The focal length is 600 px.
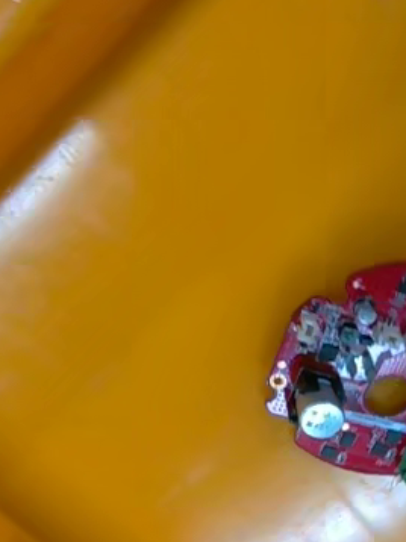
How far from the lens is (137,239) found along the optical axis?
21.2 centimetres

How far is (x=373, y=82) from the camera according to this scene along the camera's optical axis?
0.656 feet

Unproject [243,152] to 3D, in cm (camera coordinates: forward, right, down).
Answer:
(20.5, 1.4, -4.0)

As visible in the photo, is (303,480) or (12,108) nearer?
(12,108)

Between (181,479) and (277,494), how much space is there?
40 mm

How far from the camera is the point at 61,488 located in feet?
0.78

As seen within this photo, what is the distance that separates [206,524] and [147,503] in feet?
0.09

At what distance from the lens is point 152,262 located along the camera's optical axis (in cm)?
21.4

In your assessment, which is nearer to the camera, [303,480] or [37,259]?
[37,259]

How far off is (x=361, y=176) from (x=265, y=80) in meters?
0.05

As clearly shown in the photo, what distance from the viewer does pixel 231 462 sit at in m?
0.23

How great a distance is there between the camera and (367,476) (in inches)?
9.34

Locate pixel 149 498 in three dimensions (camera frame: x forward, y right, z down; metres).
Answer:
(0.239, -0.022, 0.094)

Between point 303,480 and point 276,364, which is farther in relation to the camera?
point 303,480

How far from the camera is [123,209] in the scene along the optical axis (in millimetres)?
209

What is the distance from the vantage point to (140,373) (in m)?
0.23

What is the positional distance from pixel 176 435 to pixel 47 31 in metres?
0.15
